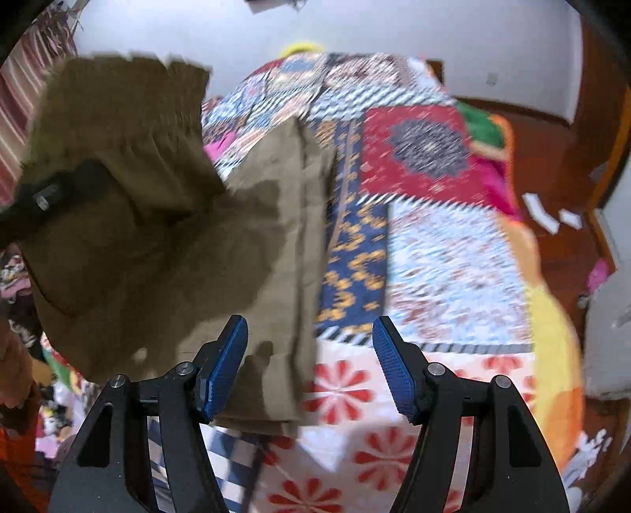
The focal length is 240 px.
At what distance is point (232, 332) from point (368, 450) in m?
0.100

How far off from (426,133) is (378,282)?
0.242m

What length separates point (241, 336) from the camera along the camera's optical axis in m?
0.106

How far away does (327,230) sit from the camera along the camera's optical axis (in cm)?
23.3

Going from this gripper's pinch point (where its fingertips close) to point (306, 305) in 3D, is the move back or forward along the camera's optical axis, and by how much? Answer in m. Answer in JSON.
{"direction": "forward", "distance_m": 0.034}

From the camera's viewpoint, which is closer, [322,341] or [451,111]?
[322,341]

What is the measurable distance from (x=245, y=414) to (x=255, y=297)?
0.080m

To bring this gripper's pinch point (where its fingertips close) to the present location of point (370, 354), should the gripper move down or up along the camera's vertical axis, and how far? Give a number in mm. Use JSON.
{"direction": "down", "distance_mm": 23}

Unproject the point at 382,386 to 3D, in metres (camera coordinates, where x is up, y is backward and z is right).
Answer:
(-0.075, -0.129, 0.045)

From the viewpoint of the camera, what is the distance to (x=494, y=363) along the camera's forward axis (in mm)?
119

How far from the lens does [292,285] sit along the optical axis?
167 mm

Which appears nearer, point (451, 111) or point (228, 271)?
point (228, 271)

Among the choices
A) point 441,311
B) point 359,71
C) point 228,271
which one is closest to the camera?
point 441,311

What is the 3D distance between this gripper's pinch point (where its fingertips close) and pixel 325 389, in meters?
0.041

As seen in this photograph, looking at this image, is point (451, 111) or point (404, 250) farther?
point (451, 111)

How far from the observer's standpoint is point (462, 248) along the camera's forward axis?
18.5 cm

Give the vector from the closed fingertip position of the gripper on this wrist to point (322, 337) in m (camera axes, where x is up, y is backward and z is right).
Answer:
(-0.014, -0.028, 0.008)

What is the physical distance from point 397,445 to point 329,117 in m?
0.405

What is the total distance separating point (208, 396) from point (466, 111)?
1.502ft

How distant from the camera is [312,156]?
243 millimetres

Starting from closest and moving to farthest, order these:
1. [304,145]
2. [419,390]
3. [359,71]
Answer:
1. [419,390]
2. [304,145]
3. [359,71]

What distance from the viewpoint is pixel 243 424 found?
0.358 feet

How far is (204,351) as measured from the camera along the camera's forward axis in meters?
0.084

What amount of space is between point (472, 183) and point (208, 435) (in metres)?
0.349

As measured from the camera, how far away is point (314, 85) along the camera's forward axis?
16.64 inches

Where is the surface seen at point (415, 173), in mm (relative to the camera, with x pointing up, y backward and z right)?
(106, -258, 128)

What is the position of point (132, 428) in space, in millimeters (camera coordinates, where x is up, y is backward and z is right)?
(-52, -47, -55)
